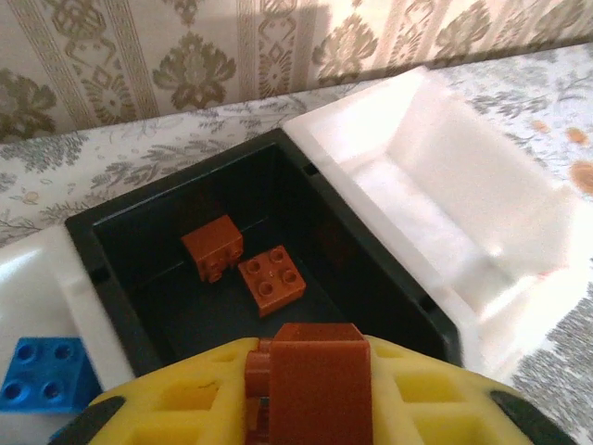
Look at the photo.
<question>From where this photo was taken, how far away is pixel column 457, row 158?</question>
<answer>about 25.4 cm</answer>
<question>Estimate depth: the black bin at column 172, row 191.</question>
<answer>about 17.8 cm</answer>
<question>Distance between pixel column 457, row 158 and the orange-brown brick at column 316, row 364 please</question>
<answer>about 22.9 cm</answer>
